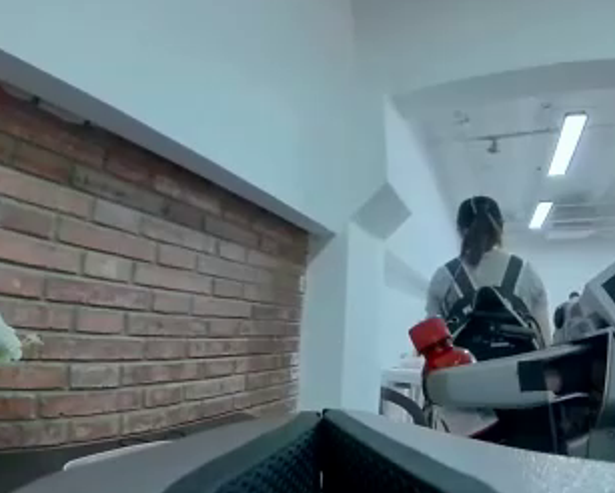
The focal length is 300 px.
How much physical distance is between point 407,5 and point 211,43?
1.402m

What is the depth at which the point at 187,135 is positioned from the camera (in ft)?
2.149

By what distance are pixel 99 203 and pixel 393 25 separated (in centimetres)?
172.8

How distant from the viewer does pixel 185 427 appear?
2.324 ft

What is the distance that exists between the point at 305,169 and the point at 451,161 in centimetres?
305.2

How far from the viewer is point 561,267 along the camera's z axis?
3.820 m

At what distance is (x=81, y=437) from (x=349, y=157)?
4.268 ft

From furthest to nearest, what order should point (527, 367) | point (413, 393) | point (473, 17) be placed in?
point (413, 393) → point (473, 17) → point (527, 367)

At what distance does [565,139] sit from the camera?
2365mm

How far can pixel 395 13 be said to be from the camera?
1.479 metres

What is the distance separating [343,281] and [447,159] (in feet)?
9.675

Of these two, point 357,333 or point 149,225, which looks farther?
point 357,333

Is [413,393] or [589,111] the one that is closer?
[413,393]

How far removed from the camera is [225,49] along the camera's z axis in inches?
29.58

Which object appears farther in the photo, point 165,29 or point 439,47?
point 439,47

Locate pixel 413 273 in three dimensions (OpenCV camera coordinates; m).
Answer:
(0.873, 0.222, 2.395)

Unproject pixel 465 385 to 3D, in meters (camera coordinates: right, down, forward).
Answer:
(0.108, 0.096, 0.182)

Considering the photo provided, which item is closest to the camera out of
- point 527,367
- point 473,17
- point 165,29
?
point 527,367

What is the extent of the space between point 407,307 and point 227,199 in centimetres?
232.0

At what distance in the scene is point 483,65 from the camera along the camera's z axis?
1146mm

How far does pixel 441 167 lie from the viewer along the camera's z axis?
3566 millimetres

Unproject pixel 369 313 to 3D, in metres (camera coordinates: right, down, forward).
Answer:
(0.281, 0.306, 1.336)

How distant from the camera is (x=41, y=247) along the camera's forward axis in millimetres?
497
